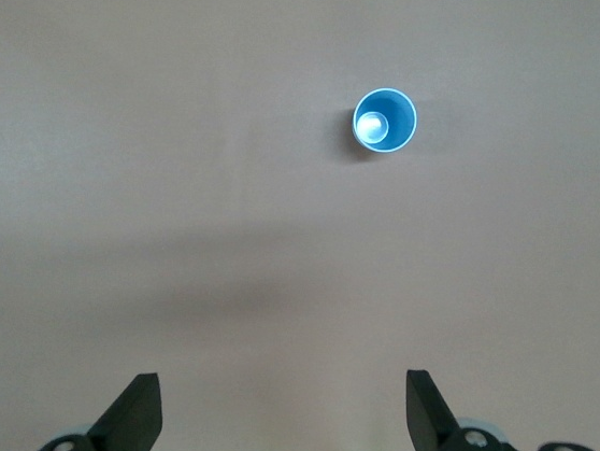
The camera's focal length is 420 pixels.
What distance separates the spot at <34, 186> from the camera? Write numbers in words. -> sixty-four centimetres
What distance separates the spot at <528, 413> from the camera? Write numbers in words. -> sixty-seven centimetres
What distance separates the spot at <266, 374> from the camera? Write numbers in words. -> sixty-seven centimetres
